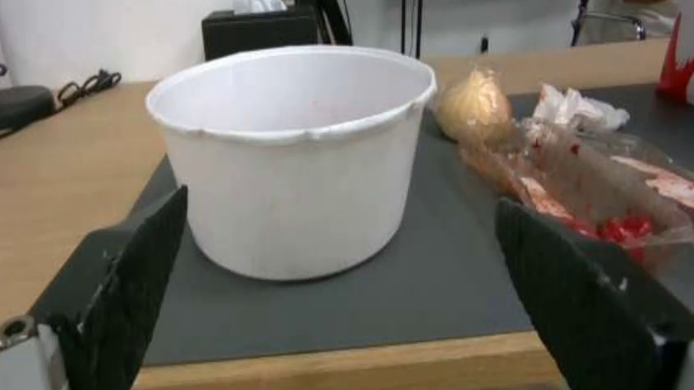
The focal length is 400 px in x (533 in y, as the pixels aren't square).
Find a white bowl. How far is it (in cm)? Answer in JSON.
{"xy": [291, 141], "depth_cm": 24.0}
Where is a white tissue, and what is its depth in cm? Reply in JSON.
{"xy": [573, 110], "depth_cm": 46.0}
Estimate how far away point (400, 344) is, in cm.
24.9
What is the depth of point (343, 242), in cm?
29.0
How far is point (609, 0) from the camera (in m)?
1.803
